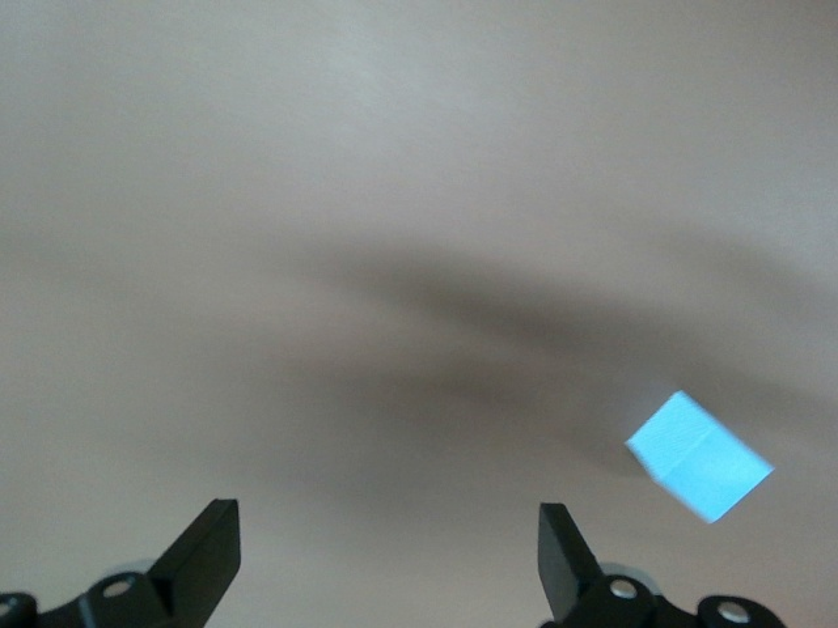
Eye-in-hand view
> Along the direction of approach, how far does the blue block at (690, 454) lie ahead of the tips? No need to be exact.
Something like 8 in.
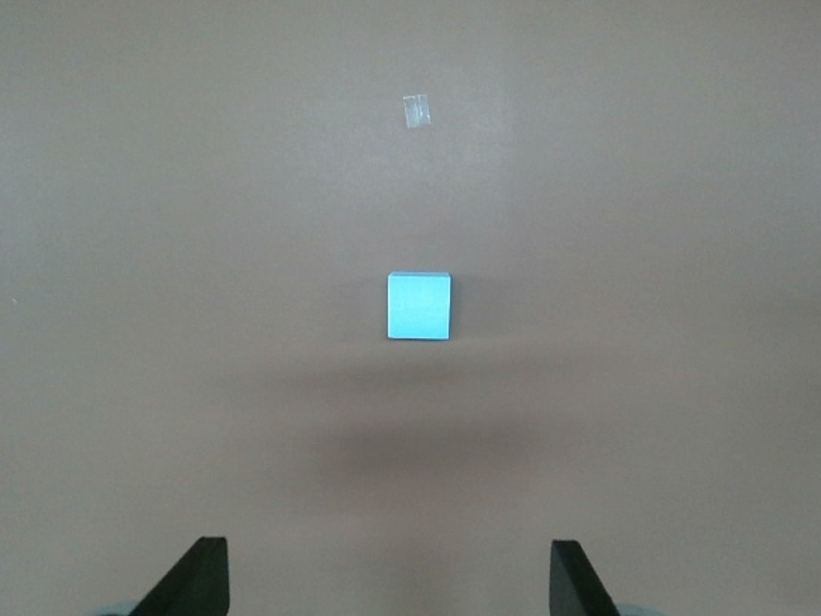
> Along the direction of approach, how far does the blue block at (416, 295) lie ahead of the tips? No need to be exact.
Something like 15 in.
